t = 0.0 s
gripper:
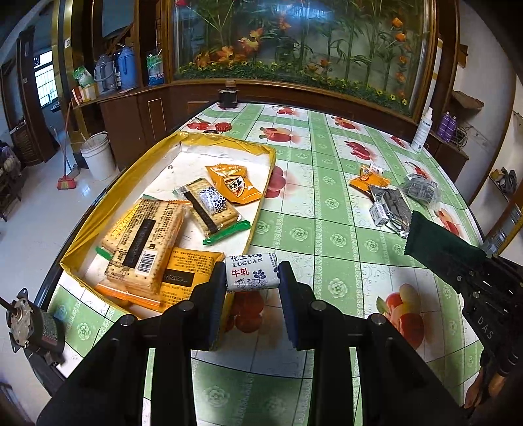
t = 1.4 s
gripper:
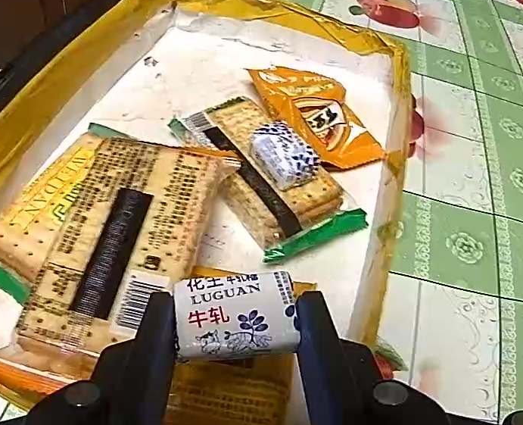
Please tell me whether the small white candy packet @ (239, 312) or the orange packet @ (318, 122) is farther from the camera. orange packet
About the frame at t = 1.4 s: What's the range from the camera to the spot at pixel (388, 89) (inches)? 12.3
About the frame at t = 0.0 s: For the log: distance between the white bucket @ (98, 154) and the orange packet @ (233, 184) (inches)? 69.1
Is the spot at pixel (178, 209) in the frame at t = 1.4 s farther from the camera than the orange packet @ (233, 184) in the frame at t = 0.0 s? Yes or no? No.
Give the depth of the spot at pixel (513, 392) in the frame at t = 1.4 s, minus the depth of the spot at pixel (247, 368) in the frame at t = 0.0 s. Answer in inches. 1.9
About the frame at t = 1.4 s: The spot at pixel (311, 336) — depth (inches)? 4.0
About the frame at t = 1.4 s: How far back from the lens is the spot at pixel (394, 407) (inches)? 3.0
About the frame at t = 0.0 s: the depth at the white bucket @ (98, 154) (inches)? 52.2
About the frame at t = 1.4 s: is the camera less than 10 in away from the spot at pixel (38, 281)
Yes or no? Yes.
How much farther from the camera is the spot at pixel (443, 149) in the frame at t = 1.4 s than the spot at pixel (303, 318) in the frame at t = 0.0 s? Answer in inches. 8.4
